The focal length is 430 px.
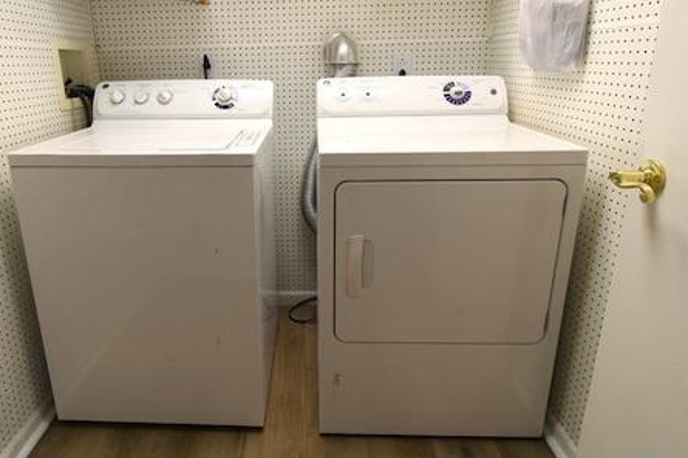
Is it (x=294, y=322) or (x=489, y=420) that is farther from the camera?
(x=294, y=322)

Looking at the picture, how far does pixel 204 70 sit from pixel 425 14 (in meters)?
1.04

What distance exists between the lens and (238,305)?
4.27 feet

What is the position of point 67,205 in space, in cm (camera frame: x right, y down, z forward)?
(-80, -7, 114)

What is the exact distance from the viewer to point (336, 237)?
124 cm

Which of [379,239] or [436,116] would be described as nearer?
[379,239]

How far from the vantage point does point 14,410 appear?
1.28m

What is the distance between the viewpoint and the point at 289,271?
7.41ft

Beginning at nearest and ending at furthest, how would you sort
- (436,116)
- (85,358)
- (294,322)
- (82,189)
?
(82,189) → (85,358) → (436,116) → (294,322)

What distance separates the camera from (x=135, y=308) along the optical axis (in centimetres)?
127

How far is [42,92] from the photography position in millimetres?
1379

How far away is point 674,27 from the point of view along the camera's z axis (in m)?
0.81

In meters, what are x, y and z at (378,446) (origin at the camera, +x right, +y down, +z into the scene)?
(0.10, 0.72, 1.50)

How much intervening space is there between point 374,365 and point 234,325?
468mm

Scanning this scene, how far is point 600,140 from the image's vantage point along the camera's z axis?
4.18 feet

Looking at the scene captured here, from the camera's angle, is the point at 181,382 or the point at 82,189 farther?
the point at 181,382

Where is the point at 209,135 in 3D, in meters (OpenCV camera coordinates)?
(-0.48, -0.33, 1.44)

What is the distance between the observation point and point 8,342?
4.07 ft

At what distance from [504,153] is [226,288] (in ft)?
2.86

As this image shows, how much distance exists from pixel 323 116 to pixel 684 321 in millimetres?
1283

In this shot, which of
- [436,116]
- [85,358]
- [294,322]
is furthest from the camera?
[294,322]

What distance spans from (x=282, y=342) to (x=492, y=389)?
92cm

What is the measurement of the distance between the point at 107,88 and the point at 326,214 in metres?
1.20
